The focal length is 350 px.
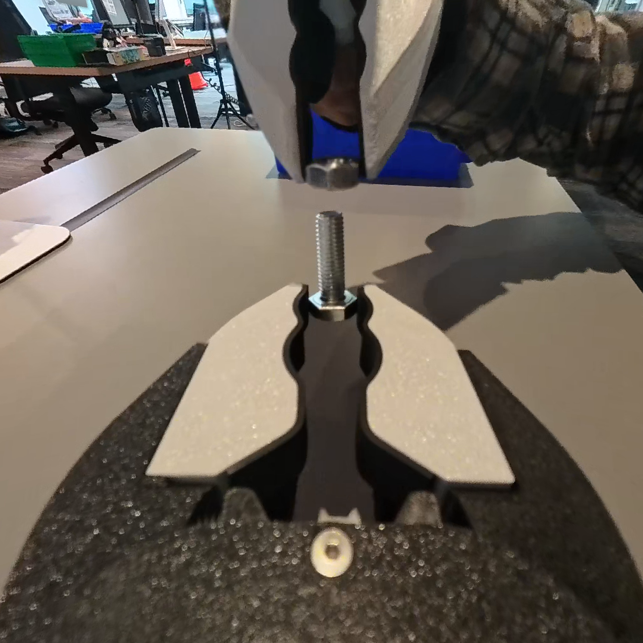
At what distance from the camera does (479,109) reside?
0.726 feet

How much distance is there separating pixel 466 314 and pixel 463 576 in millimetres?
251

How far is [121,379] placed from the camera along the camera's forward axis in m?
0.241

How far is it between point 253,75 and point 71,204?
0.466 meters

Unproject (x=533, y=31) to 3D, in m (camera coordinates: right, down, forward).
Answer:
(0.127, -0.173, 0.198)

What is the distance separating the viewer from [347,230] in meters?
0.386

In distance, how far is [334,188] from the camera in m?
0.107

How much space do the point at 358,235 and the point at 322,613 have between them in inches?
14.19

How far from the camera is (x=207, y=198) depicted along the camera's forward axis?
0.466 m

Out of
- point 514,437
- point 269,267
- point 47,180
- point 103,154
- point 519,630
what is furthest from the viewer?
point 103,154

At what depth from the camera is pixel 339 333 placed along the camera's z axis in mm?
265

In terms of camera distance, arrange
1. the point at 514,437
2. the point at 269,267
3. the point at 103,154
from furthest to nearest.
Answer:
the point at 103,154
the point at 269,267
the point at 514,437

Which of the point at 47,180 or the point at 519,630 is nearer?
the point at 519,630

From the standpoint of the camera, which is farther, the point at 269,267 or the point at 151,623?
the point at 269,267

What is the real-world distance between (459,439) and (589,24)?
307mm

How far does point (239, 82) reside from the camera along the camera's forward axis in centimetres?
358.5

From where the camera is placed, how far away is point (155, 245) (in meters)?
0.376

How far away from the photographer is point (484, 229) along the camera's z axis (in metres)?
0.377

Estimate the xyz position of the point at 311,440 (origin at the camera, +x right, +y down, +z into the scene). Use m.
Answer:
(-0.005, 0.068, 0.202)

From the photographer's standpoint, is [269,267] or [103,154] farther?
[103,154]

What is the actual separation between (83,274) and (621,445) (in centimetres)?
43.5

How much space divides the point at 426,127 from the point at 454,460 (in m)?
0.244

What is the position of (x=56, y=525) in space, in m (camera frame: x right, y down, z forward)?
(-0.042, 0.032, 0.058)
